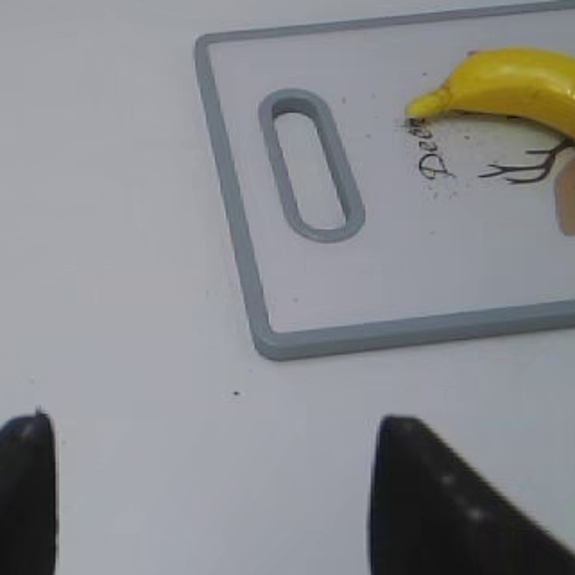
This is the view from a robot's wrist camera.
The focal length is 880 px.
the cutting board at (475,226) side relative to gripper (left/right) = right
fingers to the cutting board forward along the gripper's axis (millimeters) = 310
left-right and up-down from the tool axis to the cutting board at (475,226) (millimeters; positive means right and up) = (133, -68)
